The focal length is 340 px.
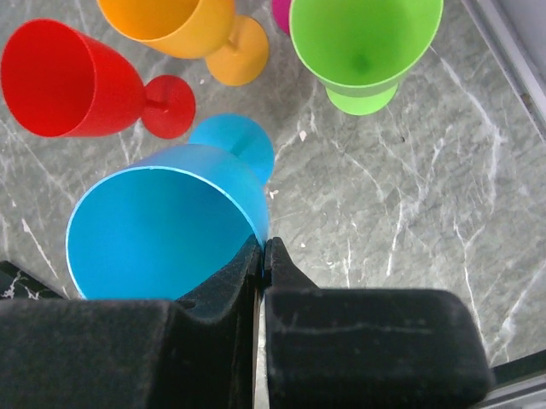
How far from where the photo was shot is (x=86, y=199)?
13.4cm

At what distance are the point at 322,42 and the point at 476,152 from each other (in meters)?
0.202

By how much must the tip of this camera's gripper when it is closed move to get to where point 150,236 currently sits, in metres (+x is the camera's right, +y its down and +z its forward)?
(-0.065, 0.001, 0.028)

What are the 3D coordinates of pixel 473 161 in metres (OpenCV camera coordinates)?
(0.194, -0.041, 0.333)

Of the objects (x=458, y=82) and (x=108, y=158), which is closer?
(x=458, y=82)

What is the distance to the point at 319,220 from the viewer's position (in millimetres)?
376

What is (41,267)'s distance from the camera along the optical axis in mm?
477

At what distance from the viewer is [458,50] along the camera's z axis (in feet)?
1.059

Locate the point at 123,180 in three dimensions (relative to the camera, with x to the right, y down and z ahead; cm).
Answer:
(-7.3, -1.0, 15.5)

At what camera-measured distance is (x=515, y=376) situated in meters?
0.351

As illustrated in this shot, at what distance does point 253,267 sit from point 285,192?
0.277 metres

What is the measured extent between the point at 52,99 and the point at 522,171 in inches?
17.07

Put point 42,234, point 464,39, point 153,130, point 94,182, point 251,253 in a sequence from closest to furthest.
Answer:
point 251,253
point 464,39
point 153,130
point 94,182
point 42,234

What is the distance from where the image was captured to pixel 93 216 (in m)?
0.143

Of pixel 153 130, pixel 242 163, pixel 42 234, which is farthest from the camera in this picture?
pixel 42 234

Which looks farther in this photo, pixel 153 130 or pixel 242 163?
pixel 153 130

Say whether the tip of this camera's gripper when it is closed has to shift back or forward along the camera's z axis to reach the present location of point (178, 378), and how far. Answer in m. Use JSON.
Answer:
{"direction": "back", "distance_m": 0.115}

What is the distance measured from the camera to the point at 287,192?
0.380 metres

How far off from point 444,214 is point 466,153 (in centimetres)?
6.4

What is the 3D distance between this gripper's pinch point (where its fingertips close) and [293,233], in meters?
0.237

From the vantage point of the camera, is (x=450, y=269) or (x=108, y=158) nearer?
(x=450, y=269)

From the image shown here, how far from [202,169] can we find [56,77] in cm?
23.5

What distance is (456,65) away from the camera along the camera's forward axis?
325 millimetres

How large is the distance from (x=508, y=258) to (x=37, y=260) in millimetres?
597

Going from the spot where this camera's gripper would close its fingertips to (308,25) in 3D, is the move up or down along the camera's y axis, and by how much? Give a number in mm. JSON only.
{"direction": "up", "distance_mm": 128}

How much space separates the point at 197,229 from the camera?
0.654ft

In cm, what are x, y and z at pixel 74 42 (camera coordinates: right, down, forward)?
(-15.8, -12.4, 25.6)
